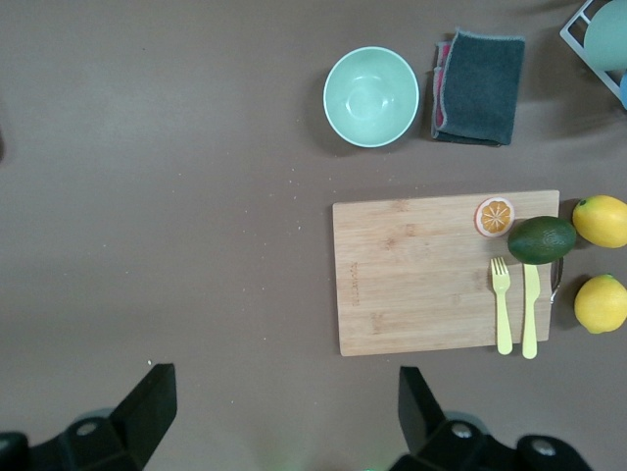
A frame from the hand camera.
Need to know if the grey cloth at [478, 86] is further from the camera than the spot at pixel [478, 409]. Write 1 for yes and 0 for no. 0
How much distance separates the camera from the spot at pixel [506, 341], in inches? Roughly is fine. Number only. 23
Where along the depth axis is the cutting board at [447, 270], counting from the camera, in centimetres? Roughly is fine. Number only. 56
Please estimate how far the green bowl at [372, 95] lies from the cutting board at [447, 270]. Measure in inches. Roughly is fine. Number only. 11
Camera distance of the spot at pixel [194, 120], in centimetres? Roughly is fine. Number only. 52
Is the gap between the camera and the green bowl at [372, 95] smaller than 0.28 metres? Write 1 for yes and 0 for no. 0
